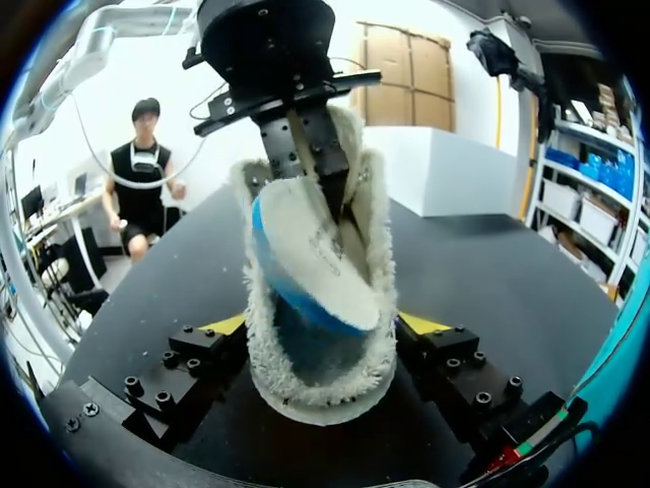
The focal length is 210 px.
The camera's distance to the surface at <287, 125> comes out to 125 millimetres.
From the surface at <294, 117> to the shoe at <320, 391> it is 151 millimetres.
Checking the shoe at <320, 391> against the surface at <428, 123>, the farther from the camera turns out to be the surface at <428, 123>.
